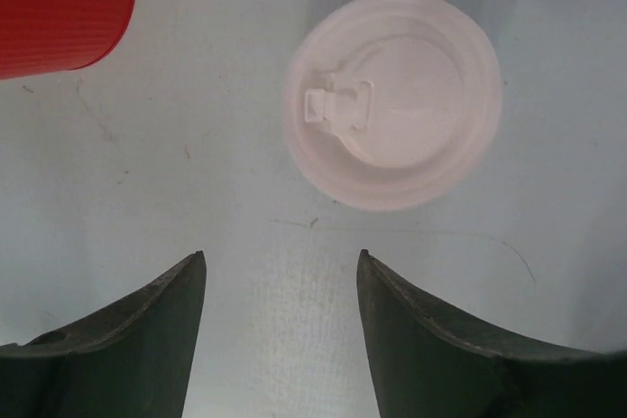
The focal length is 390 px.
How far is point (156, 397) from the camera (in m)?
0.09
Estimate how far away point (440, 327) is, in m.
0.08
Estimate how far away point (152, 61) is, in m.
0.22
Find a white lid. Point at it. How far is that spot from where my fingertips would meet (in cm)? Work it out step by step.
Where the fingertips would meet: pixel (279, 261), depth ≈ 14.9 cm
White lid: pixel (393, 101), depth ≈ 17.9 cm
Ahead = object depth - fingertip depth = 17.9 - 14.9 = 3.0 cm
Right of the fingertips ≈ 5.2 cm
Down from the fingertips ≈ -7.0 cm
Distance = sqrt(ahead^2 + right^2 + down^2) = sqrt(3.0^2 + 5.2^2 + (-7.0)^2) = 9.2 cm
